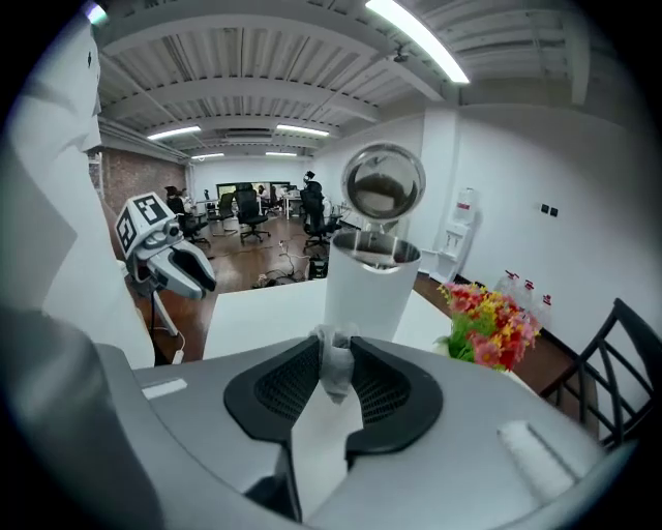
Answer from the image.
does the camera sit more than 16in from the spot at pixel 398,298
no

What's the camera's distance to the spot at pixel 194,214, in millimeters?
Close to 3910mm.

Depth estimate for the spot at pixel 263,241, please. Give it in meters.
Estimated at 3.030m.

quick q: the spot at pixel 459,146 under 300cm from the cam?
yes

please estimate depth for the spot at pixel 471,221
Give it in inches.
I'd estimate 61.0in.

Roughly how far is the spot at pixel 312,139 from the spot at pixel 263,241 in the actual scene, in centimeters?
That's roughly 421.8cm.

